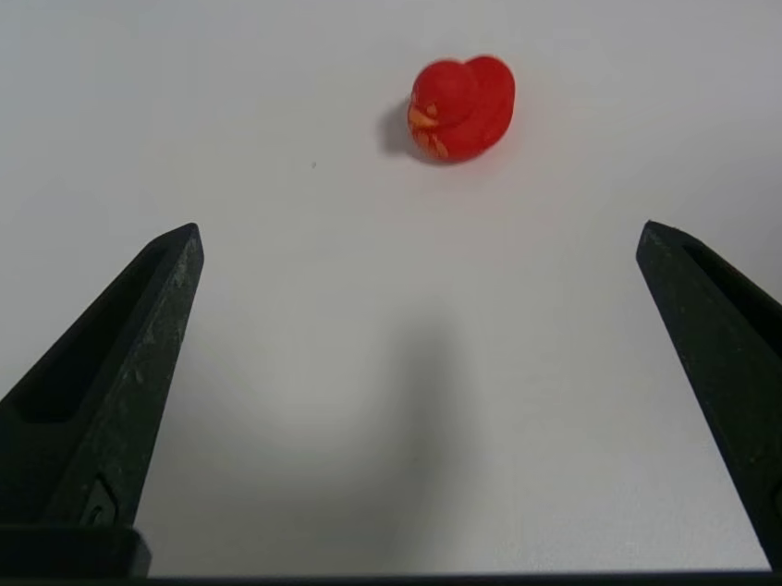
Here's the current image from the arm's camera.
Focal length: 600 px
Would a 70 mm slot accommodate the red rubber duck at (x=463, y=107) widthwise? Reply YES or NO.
YES

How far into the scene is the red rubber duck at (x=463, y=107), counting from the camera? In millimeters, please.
Looks like 235 mm.

